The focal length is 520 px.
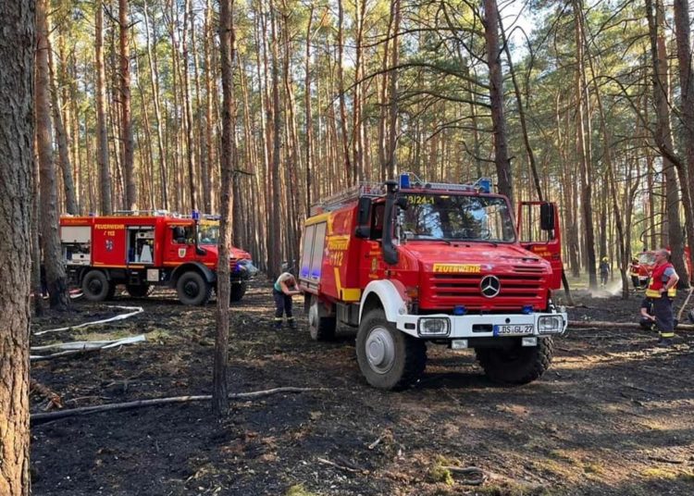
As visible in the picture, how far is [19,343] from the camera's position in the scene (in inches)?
91.4

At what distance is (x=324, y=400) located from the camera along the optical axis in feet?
18.4

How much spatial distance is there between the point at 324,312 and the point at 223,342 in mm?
4466

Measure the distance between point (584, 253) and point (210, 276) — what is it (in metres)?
38.3

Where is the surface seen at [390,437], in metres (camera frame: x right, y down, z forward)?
(0.38, 1.62, 4.46)

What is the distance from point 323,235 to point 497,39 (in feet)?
16.6

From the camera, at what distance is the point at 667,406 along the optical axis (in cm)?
568

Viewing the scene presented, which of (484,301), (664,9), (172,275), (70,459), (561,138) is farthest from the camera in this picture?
(561,138)

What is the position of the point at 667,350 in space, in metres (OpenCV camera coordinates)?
(5.18, 1.65, 8.42)

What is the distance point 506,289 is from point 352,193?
10.4 ft

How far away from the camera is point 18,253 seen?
2.31 metres

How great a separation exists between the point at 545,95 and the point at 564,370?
24.7 m

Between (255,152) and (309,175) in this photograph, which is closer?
(309,175)

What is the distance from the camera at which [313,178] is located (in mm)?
36594

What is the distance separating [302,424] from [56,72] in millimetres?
21829

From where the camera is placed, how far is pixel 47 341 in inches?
334

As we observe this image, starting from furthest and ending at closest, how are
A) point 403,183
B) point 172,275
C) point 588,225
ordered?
1. point 588,225
2. point 172,275
3. point 403,183

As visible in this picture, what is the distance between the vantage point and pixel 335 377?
6875 millimetres

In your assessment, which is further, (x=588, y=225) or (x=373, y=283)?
(x=588, y=225)

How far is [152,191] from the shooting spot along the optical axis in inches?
1419

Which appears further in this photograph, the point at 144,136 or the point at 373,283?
the point at 144,136

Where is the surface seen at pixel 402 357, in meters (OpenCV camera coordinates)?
(0.61, 1.22, 5.82)

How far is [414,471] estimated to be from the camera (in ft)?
12.7
